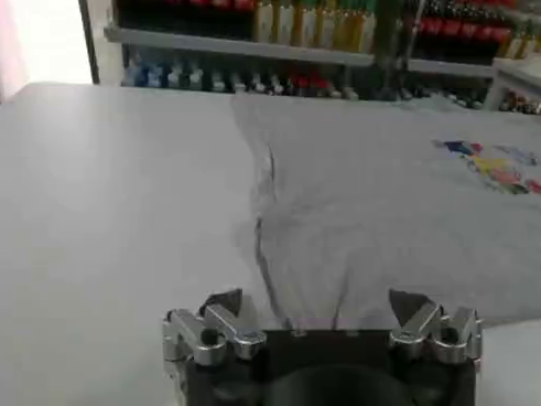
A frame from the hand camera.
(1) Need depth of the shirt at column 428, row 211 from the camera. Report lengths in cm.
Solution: The shirt at column 428, row 211 sits about 33 cm away.
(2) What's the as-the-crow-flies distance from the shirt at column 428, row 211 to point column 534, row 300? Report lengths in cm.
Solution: Roughly 11 cm in a straight line.
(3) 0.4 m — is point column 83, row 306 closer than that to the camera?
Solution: Yes
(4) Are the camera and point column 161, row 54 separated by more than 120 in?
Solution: No
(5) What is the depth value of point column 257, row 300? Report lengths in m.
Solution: Depth: 0.23 m.
